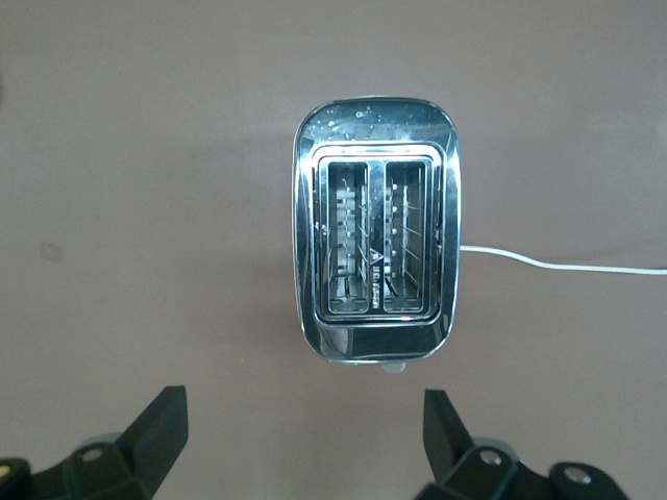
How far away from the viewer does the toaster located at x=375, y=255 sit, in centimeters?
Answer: 37.9
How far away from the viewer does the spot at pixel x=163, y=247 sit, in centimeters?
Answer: 55.3
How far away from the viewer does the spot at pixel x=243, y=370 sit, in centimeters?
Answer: 58.1
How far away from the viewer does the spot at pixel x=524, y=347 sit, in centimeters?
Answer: 58.0
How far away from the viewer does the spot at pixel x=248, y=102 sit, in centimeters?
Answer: 52.6
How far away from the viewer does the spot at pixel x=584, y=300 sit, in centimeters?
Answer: 57.1
